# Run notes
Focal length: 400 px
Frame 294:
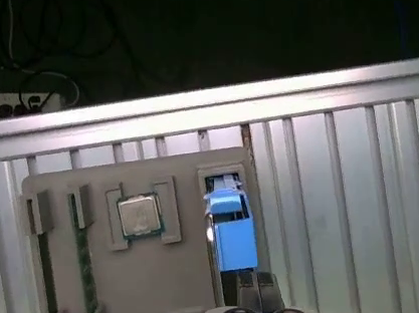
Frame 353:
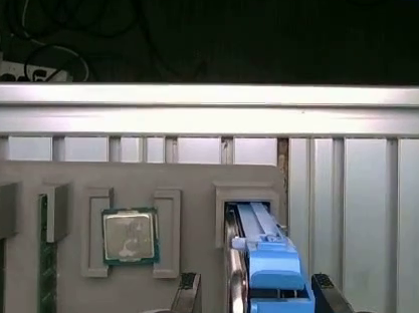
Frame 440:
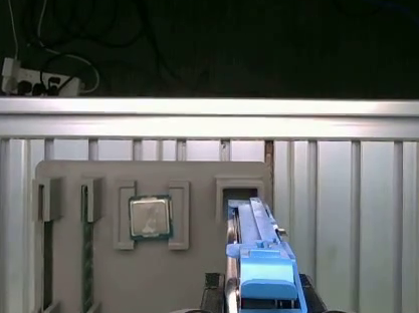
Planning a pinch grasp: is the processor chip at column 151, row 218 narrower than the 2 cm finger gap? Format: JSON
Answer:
{"answer": false}
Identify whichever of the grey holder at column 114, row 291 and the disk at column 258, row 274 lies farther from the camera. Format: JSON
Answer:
{"answer": "grey holder"}
